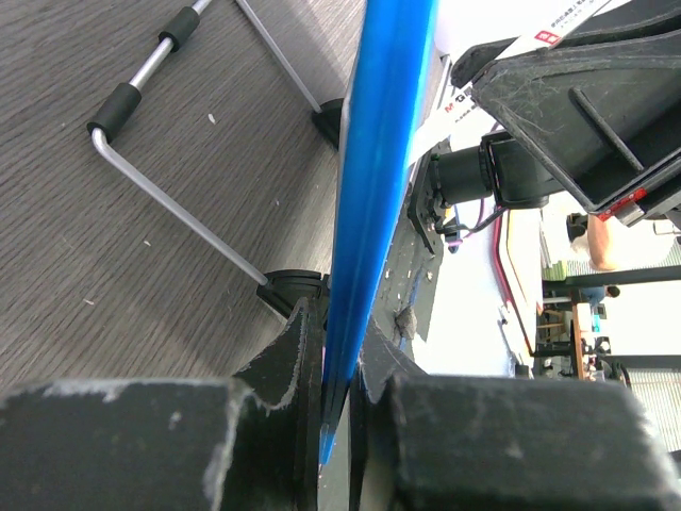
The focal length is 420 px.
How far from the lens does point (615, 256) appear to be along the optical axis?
1209 millimetres

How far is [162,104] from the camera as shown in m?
0.195

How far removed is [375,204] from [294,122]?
244mm

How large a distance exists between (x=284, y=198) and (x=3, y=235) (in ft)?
0.501

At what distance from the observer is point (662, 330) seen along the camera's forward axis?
10.693ft

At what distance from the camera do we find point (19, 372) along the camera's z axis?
13.4cm

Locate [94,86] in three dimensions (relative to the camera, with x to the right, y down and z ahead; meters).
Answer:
(-0.101, -0.070, 0.168)

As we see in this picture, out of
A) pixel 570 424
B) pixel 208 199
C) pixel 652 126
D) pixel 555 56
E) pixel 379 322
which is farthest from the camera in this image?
pixel 379 322

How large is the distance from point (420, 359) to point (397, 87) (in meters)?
0.386

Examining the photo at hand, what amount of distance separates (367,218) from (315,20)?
324 millimetres

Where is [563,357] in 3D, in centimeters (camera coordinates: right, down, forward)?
(167.2, 74.9, 312.5)

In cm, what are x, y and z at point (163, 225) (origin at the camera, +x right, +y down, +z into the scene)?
(-8.0, -1.5, 18.7)

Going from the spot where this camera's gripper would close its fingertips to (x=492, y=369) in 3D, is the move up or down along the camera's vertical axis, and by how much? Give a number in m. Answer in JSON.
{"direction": "down", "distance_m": 0.157}

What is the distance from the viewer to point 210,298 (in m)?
0.204

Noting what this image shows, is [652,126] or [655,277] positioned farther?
[655,277]

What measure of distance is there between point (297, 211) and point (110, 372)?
15.1cm

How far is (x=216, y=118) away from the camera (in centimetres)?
22.5

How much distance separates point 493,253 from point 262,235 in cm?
62.1

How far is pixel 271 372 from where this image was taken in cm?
8.3

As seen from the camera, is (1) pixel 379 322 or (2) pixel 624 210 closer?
(2) pixel 624 210

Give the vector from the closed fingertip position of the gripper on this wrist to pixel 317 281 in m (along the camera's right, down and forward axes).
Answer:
(-0.010, -0.005, 0.086)

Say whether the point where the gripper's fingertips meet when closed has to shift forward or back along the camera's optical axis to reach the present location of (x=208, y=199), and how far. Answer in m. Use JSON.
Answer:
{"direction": "forward", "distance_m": 0.062}

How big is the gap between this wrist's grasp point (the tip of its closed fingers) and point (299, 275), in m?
0.090

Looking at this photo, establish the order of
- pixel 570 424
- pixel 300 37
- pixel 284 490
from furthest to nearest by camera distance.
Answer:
pixel 300 37 > pixel 284 490 > pixel 570 424

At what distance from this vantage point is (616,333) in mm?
3334

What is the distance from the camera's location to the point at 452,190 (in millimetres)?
482

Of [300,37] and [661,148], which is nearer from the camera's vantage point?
[661,148]
